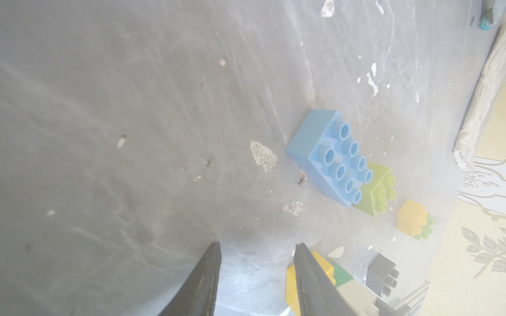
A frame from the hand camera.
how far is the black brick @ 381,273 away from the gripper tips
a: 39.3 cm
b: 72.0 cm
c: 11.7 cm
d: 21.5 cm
d

